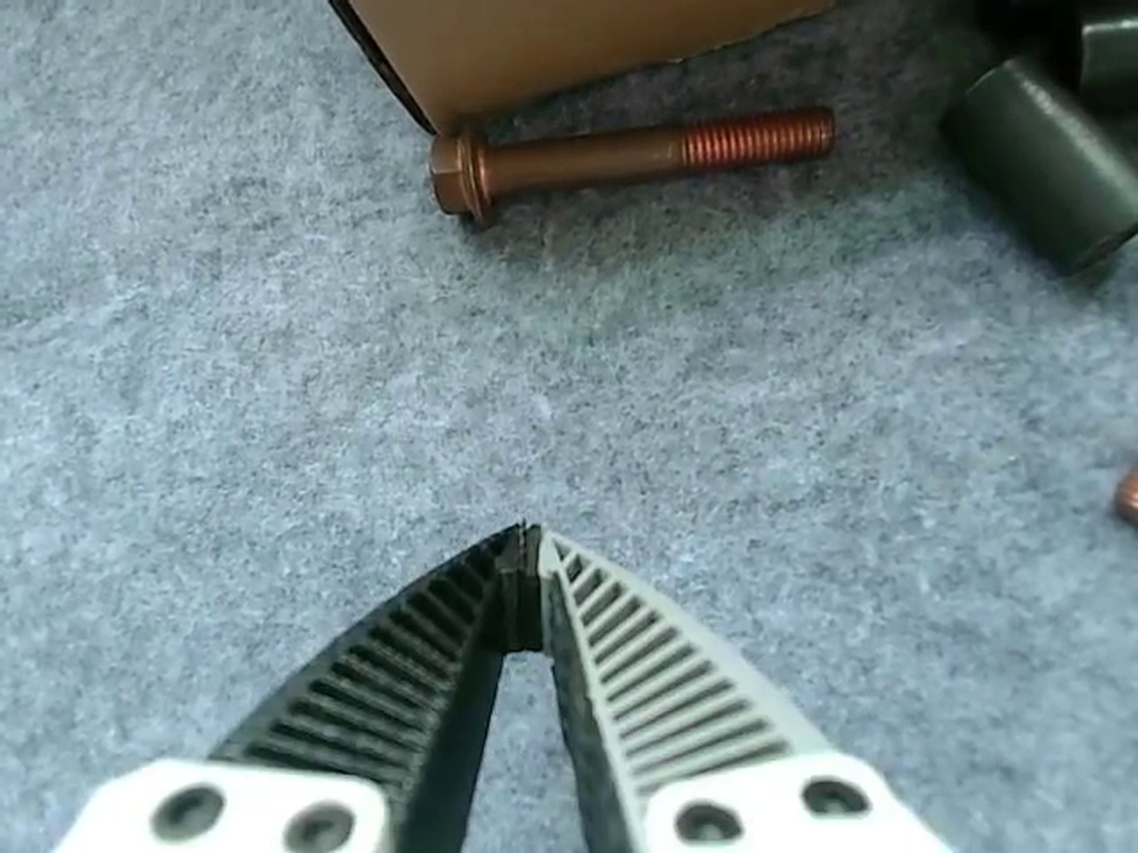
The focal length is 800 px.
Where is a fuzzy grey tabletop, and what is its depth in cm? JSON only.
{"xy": [212, 358], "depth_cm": 15.5}
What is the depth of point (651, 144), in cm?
14.1
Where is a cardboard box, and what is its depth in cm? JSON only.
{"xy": [569, 34], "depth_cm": 13.5}
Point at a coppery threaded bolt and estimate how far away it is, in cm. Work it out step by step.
Position in the image: (625, 157)
Opposite edges: (433, 180), (826, 152)
Apparent size = √((826 - 433)² + (180 - 152)²) = 394 px
Physical size ≈ 6.8 cm
Depth = focal length × physical size / apparent size = 800 × 6.8 / 394 = 13.8 cm
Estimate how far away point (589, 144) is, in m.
0.14
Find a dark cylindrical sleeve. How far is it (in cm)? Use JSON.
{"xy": [1051, 150], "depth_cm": 11.9}
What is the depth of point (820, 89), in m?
0.14
